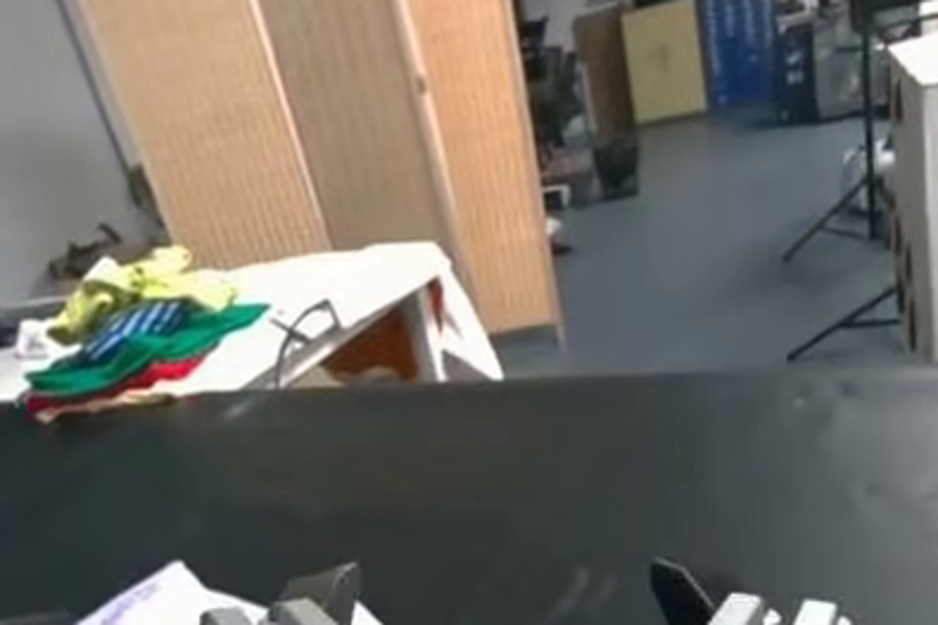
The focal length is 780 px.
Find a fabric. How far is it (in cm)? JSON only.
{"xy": [72, 379], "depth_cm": 96.4}
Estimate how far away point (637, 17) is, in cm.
703.5
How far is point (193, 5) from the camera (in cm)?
227.0
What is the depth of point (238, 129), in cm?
242.5
